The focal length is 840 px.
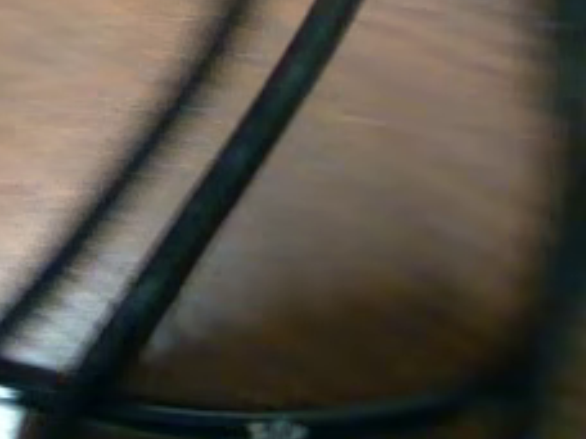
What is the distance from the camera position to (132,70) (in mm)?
104

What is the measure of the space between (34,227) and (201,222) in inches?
0.84

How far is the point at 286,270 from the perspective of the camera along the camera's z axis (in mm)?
101

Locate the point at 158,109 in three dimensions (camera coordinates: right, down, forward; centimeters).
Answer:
(-1.7, -1.4, 10.3)

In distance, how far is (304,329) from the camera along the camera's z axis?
101 mm

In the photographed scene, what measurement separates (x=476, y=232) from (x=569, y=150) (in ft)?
0.044

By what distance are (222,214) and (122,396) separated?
0.084ft

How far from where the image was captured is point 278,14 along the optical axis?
0.104 m

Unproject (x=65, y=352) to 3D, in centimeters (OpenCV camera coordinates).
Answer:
(-2.8, 1.7, 10.1)

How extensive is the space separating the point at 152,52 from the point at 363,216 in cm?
3.3

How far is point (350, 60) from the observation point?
0.103m

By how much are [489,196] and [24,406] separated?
6.1cm

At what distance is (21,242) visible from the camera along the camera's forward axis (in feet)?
0.335

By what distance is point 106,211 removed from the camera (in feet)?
0.336

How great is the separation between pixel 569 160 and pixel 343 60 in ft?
0.089

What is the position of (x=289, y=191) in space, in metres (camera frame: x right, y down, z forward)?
(-0.001, -0.003, 0.102)

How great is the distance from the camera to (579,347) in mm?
100

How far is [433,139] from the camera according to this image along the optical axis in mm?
102
